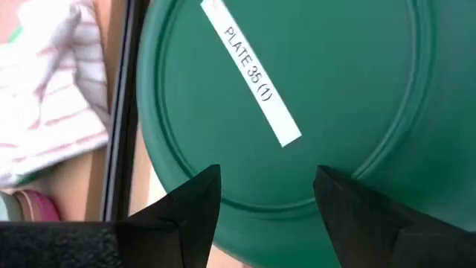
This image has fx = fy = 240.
**Horizontal alignment with the dark green plate located at column 335, row 74 requires moving which way, left or right?**
Right

**In this wrist-cam shot, should you move up or down to point straight at the dark green plate located at column 335, row 74?**
Up

**gripper pushed 35 millimeters where it points... still short of the dark green plate located at column 335, row 74? (yes/no)**
No

